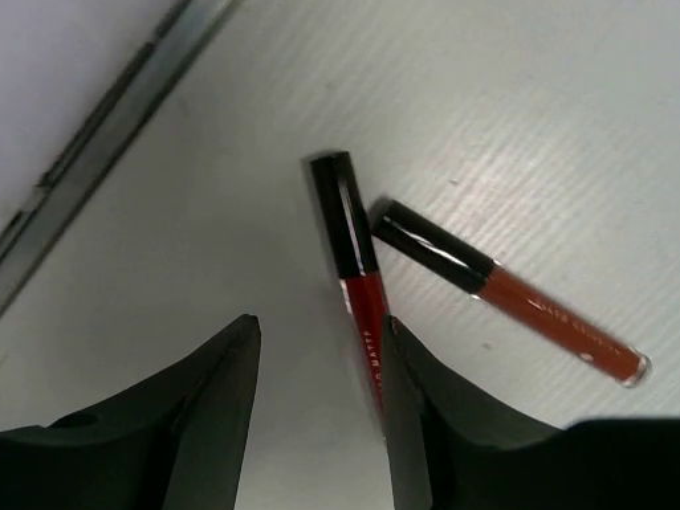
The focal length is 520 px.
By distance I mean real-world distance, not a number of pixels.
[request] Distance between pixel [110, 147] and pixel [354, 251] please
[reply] 8.5 centimeters
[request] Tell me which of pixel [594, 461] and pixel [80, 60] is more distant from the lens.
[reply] pixel [80, 60]
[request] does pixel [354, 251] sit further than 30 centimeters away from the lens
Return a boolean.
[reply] false
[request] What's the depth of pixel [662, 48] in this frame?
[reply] 16.4 centimeters
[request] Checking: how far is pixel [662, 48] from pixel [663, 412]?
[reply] 12.5 centimeters
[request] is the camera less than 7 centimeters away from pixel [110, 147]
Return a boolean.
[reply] false
